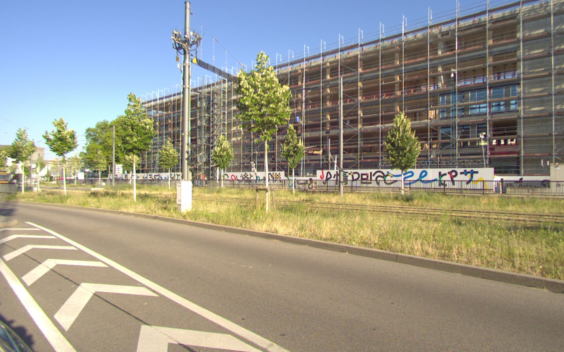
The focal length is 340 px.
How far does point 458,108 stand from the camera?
4007cm

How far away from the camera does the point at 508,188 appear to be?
3258cm

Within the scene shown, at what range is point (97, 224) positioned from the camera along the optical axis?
11.4 m

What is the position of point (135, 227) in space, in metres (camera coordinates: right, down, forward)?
(-4.43, 1.52, 10.22)

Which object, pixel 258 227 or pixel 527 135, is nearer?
pixel 258 227

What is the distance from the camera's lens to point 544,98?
117 ft

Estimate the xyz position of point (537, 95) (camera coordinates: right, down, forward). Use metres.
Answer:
(26.12, -8.04, 34.67)

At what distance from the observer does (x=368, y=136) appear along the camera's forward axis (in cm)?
5153

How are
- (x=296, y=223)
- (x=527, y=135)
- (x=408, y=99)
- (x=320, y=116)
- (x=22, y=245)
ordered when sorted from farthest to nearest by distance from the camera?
(x=320, y=116) > (x=408, y=99) > (x=527, y=135) > (x=296, y=223) > (x=22, y=245)

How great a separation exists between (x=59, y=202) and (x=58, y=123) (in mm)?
6371

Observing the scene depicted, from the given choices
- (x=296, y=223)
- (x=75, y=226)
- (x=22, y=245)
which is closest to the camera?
(x=22, y=245)

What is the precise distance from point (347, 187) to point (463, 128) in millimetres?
15208

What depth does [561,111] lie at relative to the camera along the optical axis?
33.5m

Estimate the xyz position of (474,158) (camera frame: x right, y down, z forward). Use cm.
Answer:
(2165, -197, 3818)

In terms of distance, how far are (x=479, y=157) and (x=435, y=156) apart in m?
5.12

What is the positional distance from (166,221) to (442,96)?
41.7 m

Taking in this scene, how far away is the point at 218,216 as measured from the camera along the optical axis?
1114cm

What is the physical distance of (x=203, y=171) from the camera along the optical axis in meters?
70.8

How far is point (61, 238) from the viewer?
857cm

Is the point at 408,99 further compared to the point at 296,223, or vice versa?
the point at 408,99

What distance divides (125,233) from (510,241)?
916 cm

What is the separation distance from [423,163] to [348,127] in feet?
42.7

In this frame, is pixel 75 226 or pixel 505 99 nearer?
pixel 75 226
